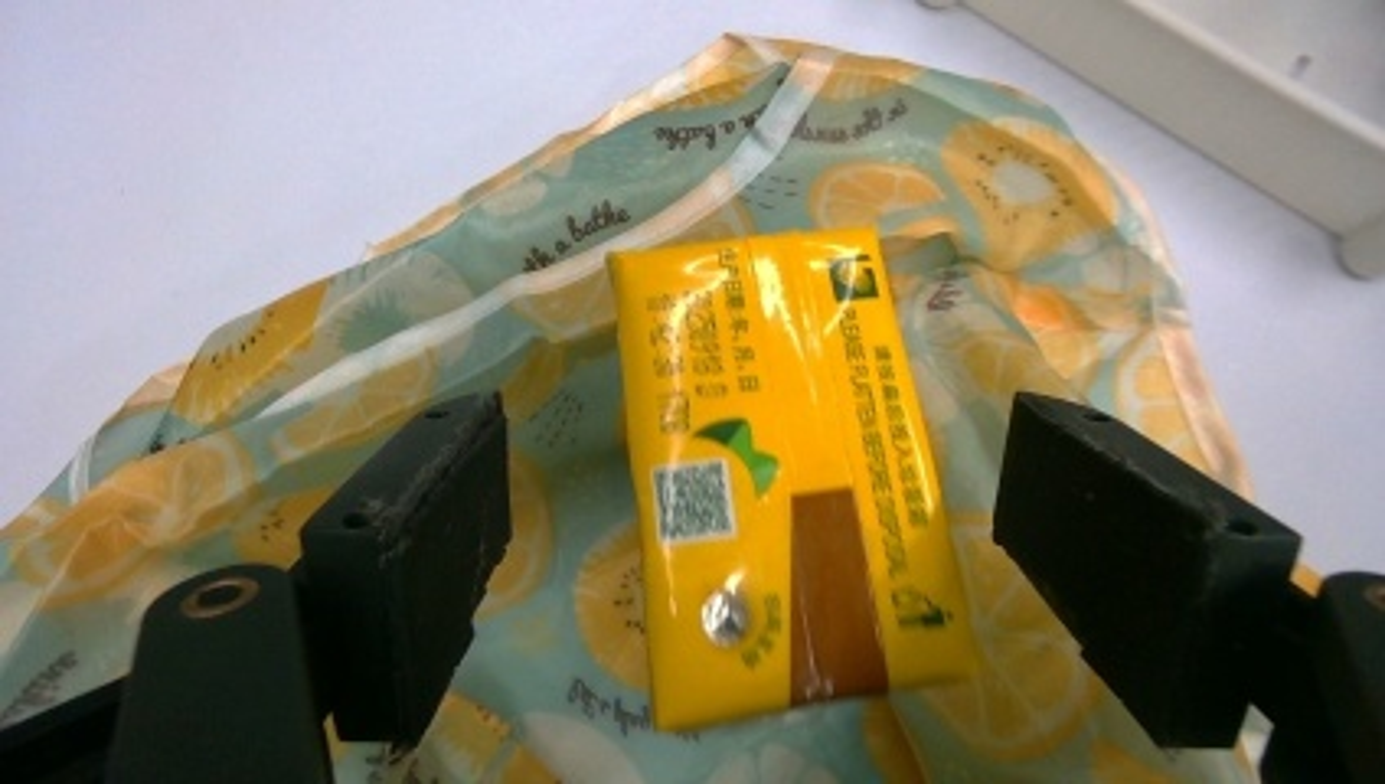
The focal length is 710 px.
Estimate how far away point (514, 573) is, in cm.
18.9
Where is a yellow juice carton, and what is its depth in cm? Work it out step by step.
Pixel: (805, 609)
Opposite edges: (761, 236), (815, 700)
Span in the image = √((815 − 761)² + (700 − 236)²) = 467 px
Actual span ≈ 6.1 cm
Depth = focal length × actual span ÷ span in the image = 710 × 6.1 ÷ 467 = 9.3 cm
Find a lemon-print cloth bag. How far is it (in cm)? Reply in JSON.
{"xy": [792, 138], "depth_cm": 15.4}
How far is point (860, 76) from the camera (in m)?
0.15
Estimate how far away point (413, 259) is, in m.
0.15
